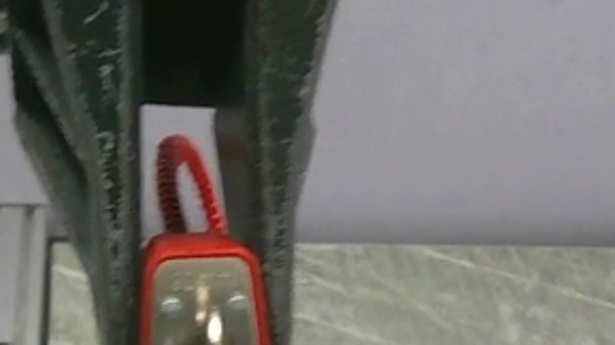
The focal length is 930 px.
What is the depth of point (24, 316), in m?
0.74
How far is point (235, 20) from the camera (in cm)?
18.5
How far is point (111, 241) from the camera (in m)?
0.15
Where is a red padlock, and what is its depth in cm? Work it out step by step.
Location: (201, 269)
Edges: (141, 296), (264, 296)
Size in pixels = 264 − 141 = 123 px
Real size ≈ 1.9 cm
Depth = focal length × real size / size in pixels = 930 × 1.9 / 123 = 14.4 cm
